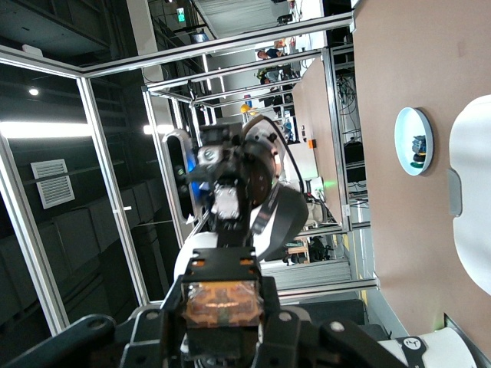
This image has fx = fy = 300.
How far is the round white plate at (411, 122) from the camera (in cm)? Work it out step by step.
True span: about 17.4 cm
Edge pixels: (413, 108), (413, 175)
Apparent span = 175 - 108 = 67 px
Depth = focal length * true span / apparent span = 300 * 17.4 / 67 = 77.9 cm
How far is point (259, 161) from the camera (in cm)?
32.9
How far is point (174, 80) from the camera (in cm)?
194.2
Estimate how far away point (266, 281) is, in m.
0.147
